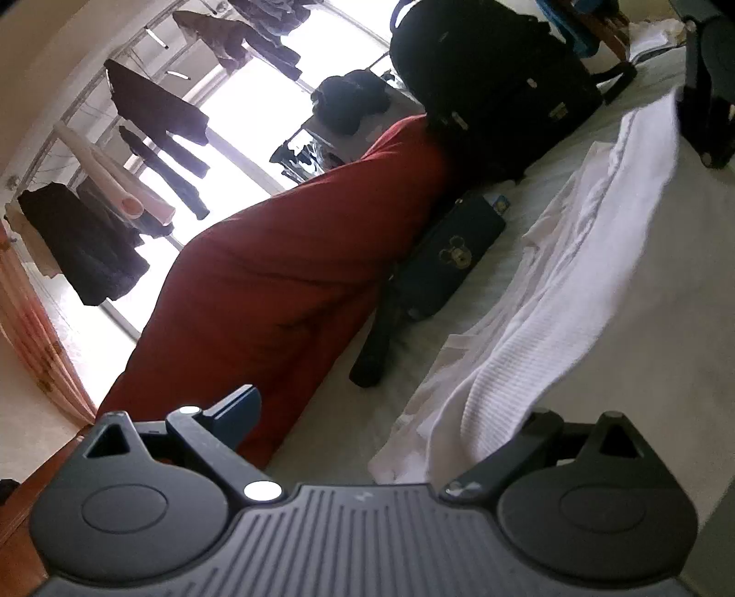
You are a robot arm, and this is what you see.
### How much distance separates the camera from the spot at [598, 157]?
It's 0.30 m away.

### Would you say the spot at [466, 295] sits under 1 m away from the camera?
yes

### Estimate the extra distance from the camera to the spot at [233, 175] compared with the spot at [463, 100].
Estimated 1.78 m.

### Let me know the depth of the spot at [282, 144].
Depth: 1.73 m.

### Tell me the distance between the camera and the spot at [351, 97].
Approximately 1.60 m.

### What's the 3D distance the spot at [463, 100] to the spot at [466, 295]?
Roughly 0.41 m.

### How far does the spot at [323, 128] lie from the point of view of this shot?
I'd estimate 1.69 m.

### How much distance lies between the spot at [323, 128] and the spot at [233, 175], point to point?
It's about 1.01 m.

